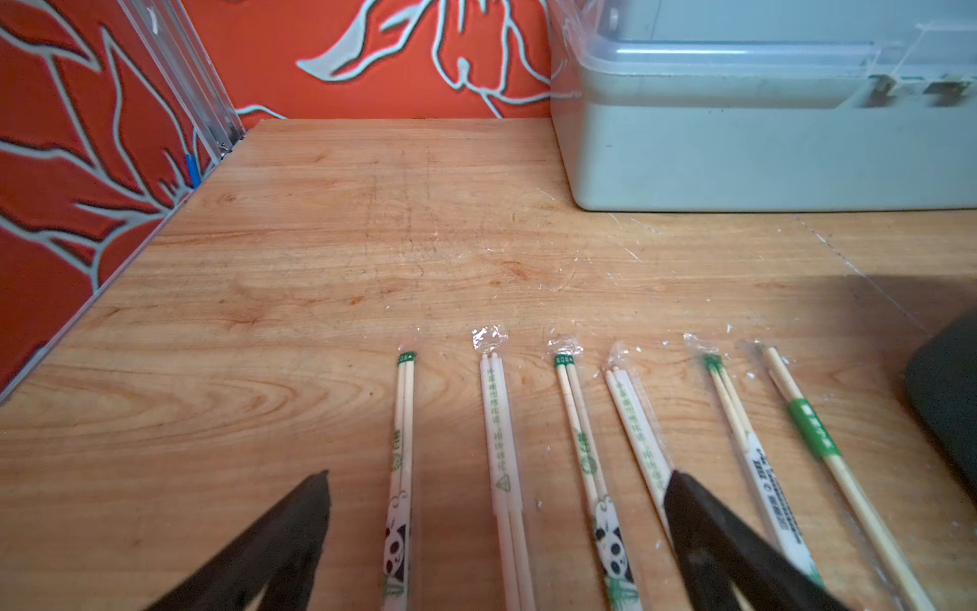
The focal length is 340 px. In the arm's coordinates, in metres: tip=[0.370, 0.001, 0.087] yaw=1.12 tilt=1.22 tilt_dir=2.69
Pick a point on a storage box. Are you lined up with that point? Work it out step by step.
Storage box: pixel (819, 111)
Spot straight below the gripper: (494, 542)
Error right in the picture: about 0.207 m
Error up in the picture: about 0.200 m
Picture right, in the arm's axes = (cos(yaw), sin(yaw)) = (cos(1.12), sin(1.12)) = (0.436, 0.900)
Picture up, in the arm's axes = (-sin(yaw), cos(yaw)) = (-0.900, 0.436)
Move = error right * picture right + error up * picture up = 0.207 * (0.436, 0.900) + 0.200 * (-0.900, 0.436) = (-0.090, 0.273) m
New position = tip + move = (0.370, 0.001) + (-0.090, 0.273) = (0.280, 0.274) m
Distance to move = sqrt((-0.090)^2 + 0.273^2) = 0.287 m
Lined up (within 0.02 m)? 0.287 >= 0.02, so no
